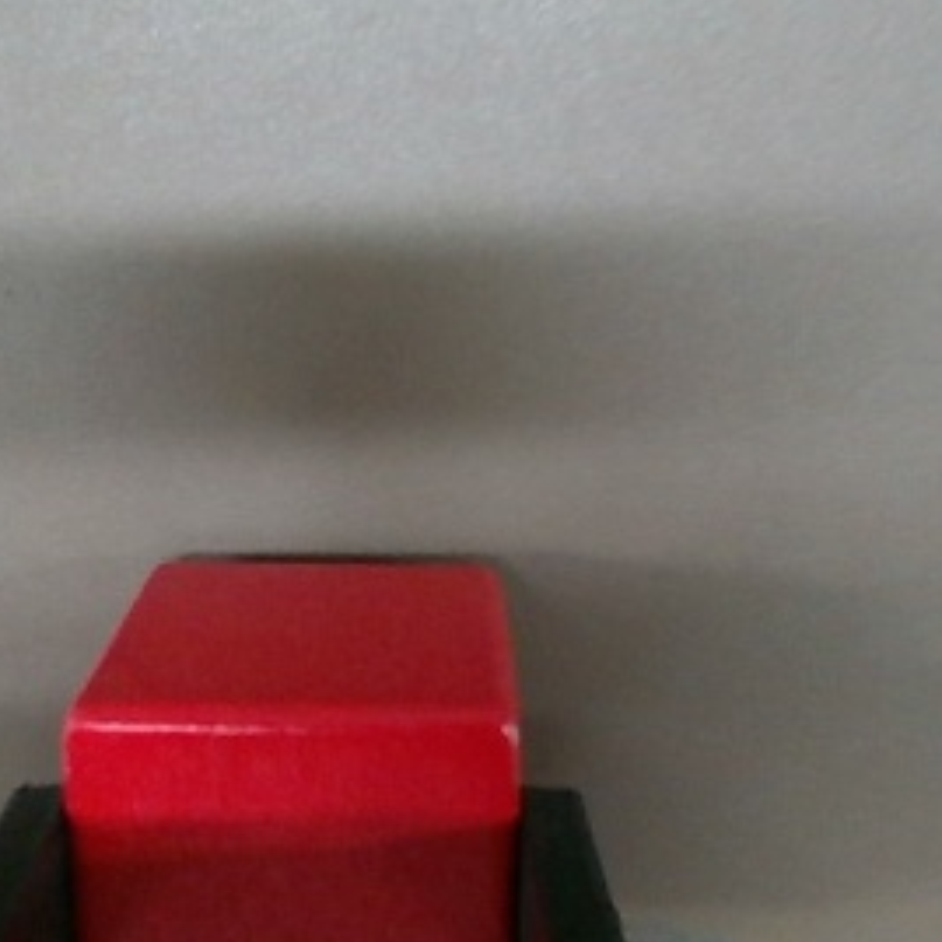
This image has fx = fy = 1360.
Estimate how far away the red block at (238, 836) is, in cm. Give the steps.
Physical span ~ 4.8 cm
Opposite edges: (71, 836), (520, 836)
Span in pixels = 520 - 71 = 449 px
Distance = focal length * physical span / span in pixels = 1360 * 4.8 / 449 = 14.5 cm
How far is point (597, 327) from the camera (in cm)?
19.2
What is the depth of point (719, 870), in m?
0.206
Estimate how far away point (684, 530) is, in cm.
19.7
